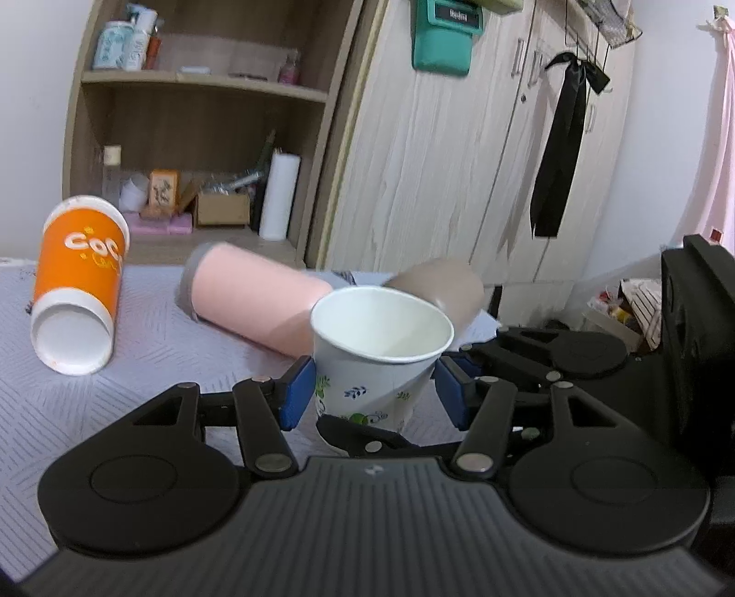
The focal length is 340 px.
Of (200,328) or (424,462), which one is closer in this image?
(424,462)

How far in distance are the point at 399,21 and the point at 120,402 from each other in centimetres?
64.0

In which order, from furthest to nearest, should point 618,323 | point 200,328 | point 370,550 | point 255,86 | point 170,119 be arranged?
point 618,323
point 170,119
point 255,86
point 200,328
point 370,550

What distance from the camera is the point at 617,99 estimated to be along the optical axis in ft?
2.858

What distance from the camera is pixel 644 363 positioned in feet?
0.383

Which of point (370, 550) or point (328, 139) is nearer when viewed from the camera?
point (370, 550)

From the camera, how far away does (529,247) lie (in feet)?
3.017

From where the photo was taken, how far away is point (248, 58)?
0.647 m

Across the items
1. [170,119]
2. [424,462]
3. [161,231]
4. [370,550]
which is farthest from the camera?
[170,119]

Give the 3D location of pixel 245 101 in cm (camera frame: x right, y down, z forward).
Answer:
(-29.9, -43.3, 69.6)

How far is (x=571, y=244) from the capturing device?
3.503ft

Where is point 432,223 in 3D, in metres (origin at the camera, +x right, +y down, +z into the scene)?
(0.125, -0.125, 0.701)

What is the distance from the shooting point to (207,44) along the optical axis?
0.582 m

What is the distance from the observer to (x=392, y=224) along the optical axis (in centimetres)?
65.8

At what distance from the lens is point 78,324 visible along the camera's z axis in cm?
14.2

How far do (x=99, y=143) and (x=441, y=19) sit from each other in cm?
70.0

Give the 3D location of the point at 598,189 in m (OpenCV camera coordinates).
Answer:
(0.829, -0.345, 1.023)

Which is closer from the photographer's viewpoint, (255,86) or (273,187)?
(255,86)

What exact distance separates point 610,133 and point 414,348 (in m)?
1.265

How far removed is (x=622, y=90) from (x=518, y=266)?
850mm

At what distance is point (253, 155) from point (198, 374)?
27.88 inches

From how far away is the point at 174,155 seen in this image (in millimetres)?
673

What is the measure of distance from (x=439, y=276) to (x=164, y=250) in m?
0.488
